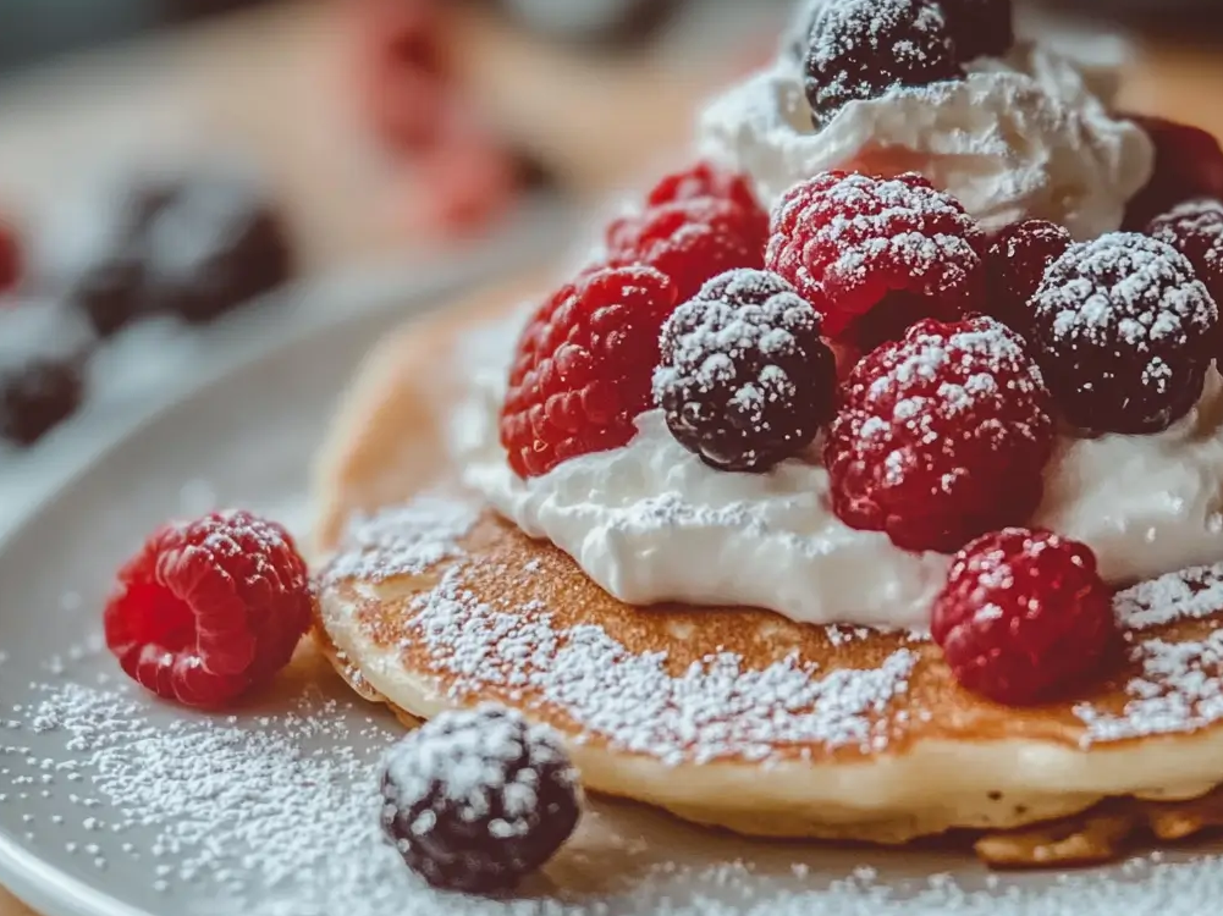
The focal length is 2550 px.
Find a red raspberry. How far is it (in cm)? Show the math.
Pixel: (940, 435)
Edges: (858, 528), (1020, 345)
Apparent size = sqrt((1020 - 858)**2 + (528 - 345)**2) = 244 px
True size ~ 2.2 cm
Distance from the camera = focal length * true size / apparent size = 2550 * 2.2 / 244 = 23.0 cm
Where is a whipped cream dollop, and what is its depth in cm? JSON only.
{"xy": [868, 574], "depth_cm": 23.5}
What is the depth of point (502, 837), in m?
0.211
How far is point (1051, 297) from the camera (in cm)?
23.8
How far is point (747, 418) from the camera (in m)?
0.233
